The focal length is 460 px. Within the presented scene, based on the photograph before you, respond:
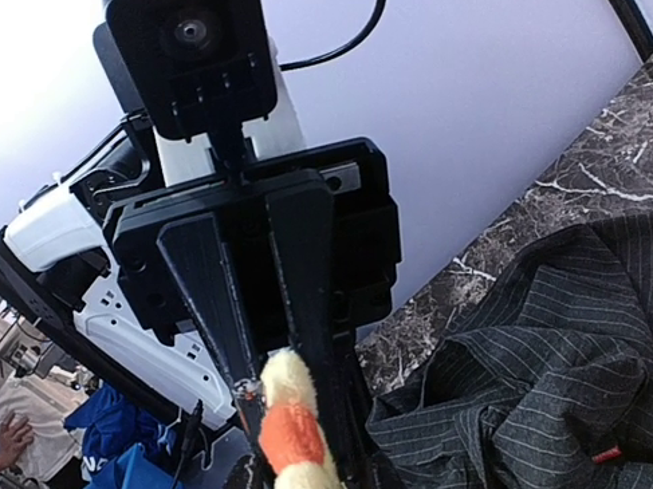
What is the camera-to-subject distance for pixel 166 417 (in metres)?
0.710

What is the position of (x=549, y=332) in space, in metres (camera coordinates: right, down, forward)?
(0.172, 0.068, 0.323)

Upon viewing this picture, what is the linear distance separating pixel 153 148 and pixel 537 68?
0.571 meters

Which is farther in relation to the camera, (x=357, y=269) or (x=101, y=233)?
(x=101, y=233)

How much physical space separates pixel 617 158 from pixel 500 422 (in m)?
0.398

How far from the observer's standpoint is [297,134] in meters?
0.158

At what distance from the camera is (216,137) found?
0.434 ft

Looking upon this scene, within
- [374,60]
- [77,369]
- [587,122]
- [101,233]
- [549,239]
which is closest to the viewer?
[101,233]

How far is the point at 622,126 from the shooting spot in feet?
1.716

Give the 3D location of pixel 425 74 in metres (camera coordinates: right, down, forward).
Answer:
(0.134, -0.228, 0.579)

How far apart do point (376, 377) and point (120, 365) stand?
41.5cm

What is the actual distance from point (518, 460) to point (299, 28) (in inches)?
20.87

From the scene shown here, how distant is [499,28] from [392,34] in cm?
16.0

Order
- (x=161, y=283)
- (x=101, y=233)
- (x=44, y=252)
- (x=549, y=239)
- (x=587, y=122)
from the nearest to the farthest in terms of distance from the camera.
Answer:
1. (x=161, y=283)
2. (x=101, y=233)
3. (x=44, y=252)
4. (x=549, y=239)
5. (x=587, y=122)

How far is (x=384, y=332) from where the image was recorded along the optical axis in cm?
62.7

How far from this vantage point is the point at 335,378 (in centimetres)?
10.7

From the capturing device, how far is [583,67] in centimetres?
59.5

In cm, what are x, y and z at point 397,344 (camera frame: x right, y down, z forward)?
(9.3, 13.1, 58.6)

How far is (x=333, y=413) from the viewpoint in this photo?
0.101 metres

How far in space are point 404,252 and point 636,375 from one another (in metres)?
0.458

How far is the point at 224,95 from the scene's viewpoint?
112 millimetres

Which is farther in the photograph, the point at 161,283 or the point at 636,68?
the point at 636,68

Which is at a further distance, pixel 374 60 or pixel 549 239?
pixel 374 60
